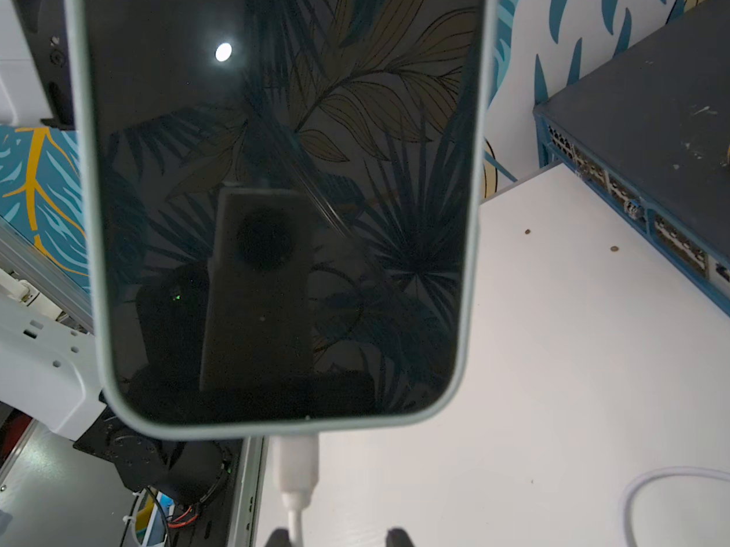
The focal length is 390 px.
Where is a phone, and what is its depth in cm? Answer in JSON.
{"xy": [282, 112], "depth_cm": 6.8}
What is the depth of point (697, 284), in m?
0.280
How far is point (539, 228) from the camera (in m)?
0.402
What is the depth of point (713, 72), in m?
0.340
